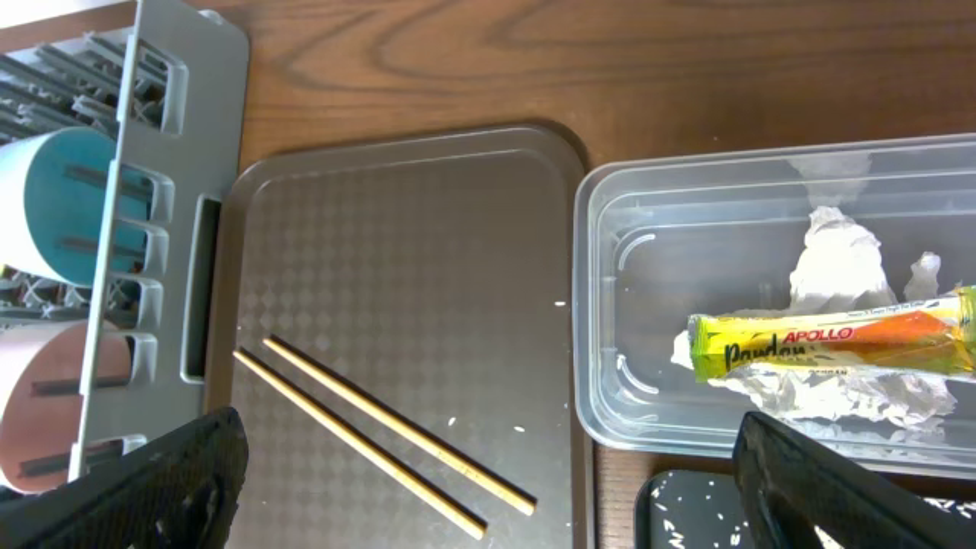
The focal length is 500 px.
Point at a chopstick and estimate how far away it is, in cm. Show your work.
Location: (404, 429)
Edges: (264, 338), (533, 510)
Size in pixels = √((533 - 264)² + (510 - 338)²) = 319 px
Physical size ≈ 24.4 cm
Depth = focal length · physical size / size in pixels = 500 · 24.4 / 319 = 38.2 cm
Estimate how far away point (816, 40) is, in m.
0.315
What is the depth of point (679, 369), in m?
0.304
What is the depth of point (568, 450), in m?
0.319
